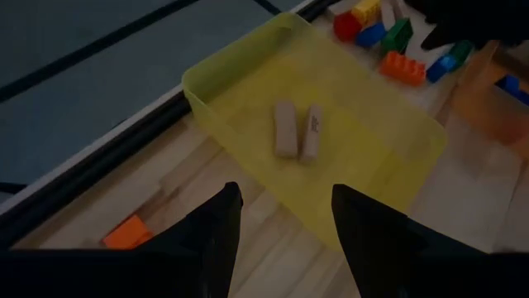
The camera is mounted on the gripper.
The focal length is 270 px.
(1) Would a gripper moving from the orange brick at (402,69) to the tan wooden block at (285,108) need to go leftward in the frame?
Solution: yes
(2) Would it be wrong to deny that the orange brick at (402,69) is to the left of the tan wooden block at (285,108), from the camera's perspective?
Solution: no
